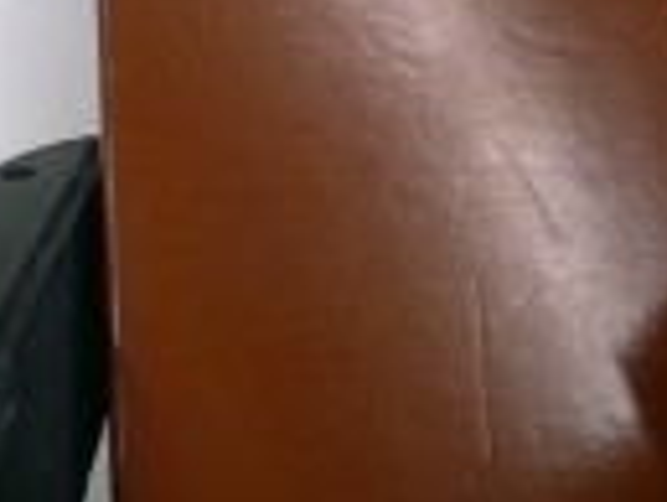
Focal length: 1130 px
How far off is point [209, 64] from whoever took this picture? 8.2 cm
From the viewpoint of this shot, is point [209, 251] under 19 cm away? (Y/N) Y
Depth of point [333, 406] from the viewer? 8.1 cm
